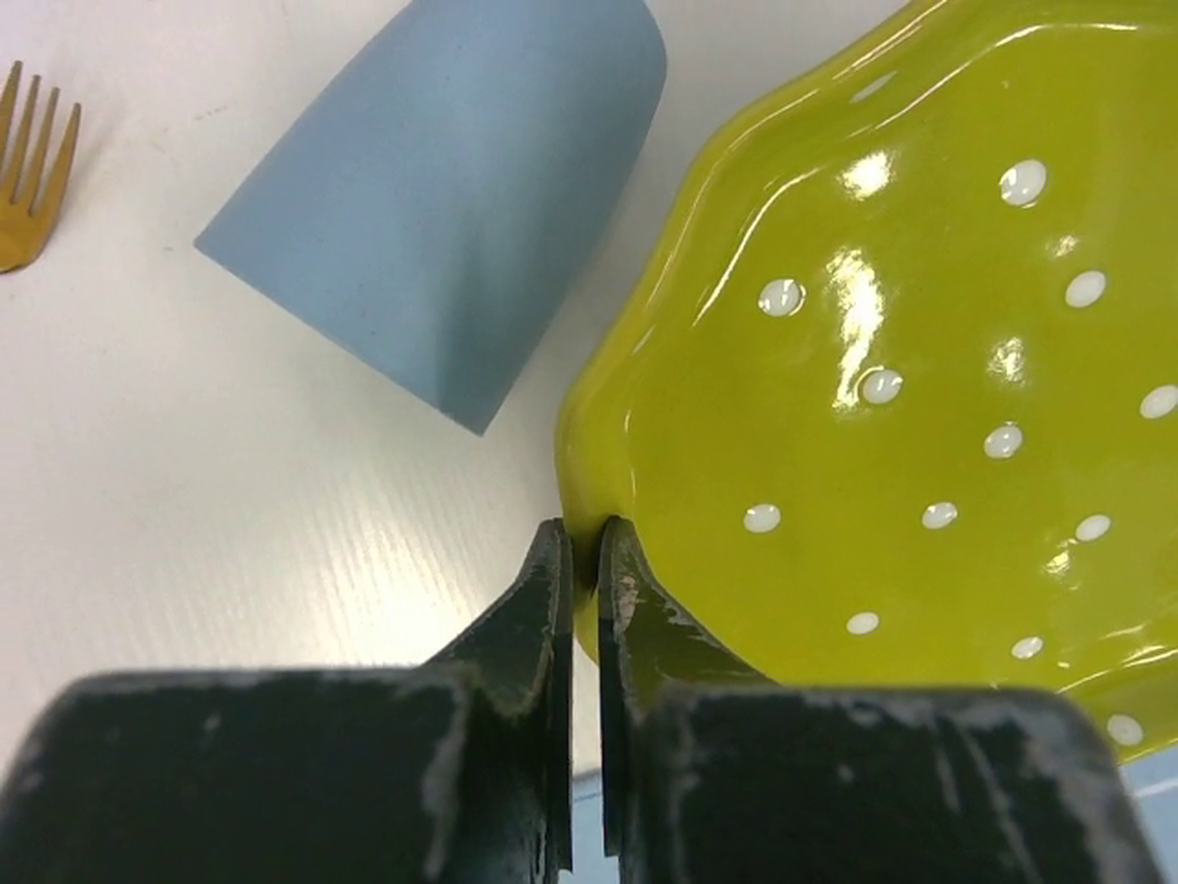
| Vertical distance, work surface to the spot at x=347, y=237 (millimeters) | 69 |
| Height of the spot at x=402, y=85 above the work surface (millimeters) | 64 |
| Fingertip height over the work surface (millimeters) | 71 |
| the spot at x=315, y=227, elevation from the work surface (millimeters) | 68 |
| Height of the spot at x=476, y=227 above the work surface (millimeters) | 62 |
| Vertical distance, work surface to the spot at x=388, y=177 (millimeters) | 67 |
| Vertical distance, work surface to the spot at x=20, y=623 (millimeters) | 0 |
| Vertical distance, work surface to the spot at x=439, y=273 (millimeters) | 65 |
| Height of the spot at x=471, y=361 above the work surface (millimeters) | 56 |
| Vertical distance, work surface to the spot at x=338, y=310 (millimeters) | 71 |
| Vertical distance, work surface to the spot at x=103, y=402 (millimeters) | 0 |
